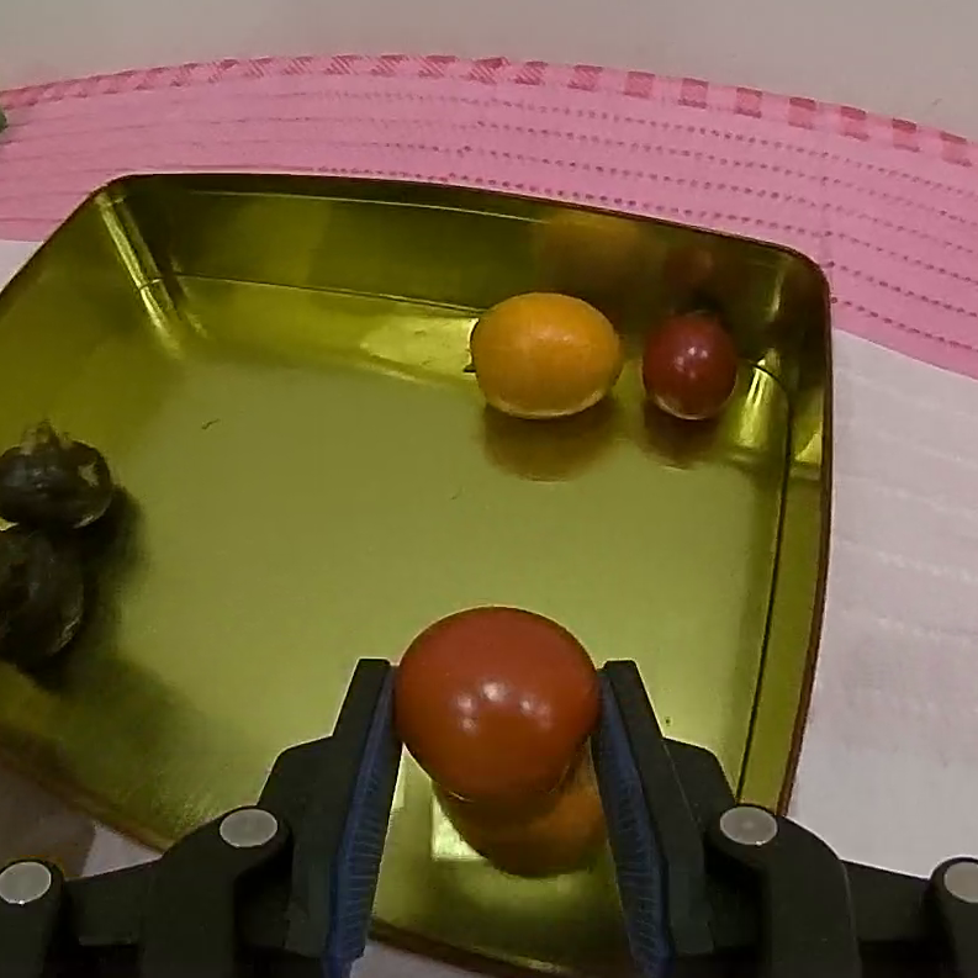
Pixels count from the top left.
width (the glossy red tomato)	2.9 cm
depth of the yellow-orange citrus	19.3 cm
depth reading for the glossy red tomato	10.2 cm
